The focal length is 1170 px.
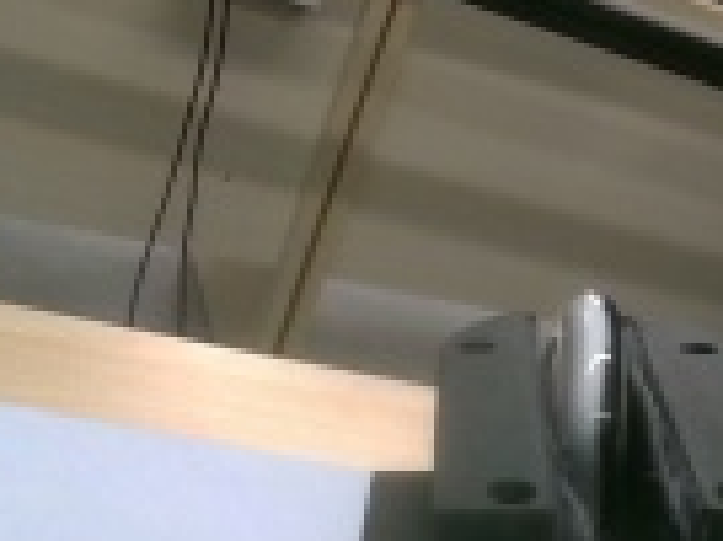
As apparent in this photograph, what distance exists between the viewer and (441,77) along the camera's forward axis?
1403 mm

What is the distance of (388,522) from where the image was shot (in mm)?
85

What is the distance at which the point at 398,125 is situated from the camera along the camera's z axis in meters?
1.419

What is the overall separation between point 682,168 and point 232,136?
59.0 cm

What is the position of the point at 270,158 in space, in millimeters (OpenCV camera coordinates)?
(-101, -128, 1370)

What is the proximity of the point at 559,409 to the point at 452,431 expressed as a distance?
1.2cm

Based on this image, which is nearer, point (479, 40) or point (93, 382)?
point (93, 382)

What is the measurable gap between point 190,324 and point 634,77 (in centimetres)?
63.1

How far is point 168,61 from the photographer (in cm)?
129.4

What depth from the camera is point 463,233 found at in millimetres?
1494

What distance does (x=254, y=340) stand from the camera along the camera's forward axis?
4.829ft

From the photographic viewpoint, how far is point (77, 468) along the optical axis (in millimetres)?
306

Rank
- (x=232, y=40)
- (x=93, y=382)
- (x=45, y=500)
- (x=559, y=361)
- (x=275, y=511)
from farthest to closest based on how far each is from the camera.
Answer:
1. (x=232, y=40)
2. (x=93, y=382)
3. (x=275, y=511)
4. (x=45, y=500)
5. (x=559, y=361)

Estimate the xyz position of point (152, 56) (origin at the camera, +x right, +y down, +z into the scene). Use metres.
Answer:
(-0.220, -0.228, 1.289)

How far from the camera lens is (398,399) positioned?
436mm

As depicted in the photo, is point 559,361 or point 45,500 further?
point 45,500

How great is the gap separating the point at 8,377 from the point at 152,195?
989 mm

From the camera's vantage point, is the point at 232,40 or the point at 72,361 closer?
the point at 72,361

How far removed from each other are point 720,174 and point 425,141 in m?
0.412

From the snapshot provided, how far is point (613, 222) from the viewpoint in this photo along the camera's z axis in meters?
1.531

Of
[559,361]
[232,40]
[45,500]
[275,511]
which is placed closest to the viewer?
[559,361]

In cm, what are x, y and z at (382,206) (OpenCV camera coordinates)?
(3.0, -7.8, 146.0)

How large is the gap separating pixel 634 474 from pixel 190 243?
1.321 meters
